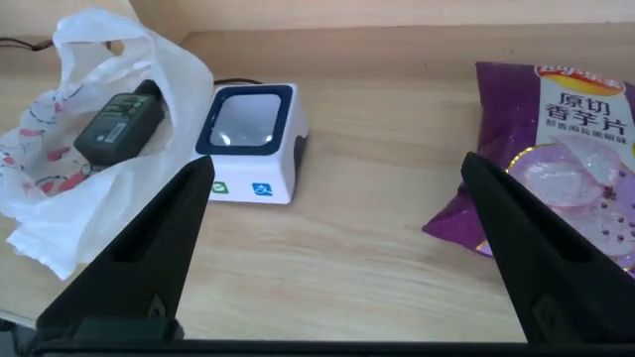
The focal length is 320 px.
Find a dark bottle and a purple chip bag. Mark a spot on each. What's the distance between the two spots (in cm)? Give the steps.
Dark bottle: pixel (117, 121), depth ≈ 39.4 cm
Purple chip bag: pixel (571, 163), depth ≈ 23.4 cm
Difference across the image ≈ 43.5 cm
Depth difference = 39.4 − 23.4 = 16.0 cm
Total distance = √(difference across the image² + depth difference²) = √(43.5² + 16.0²) = 46.3 cm
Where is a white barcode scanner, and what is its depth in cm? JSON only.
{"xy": [252, 144], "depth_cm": 30.1}
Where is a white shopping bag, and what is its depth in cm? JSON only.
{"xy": [107, 210], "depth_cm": 24.8}
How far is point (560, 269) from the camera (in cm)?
7.1
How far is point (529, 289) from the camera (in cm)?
8.1
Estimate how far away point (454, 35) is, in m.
0.47
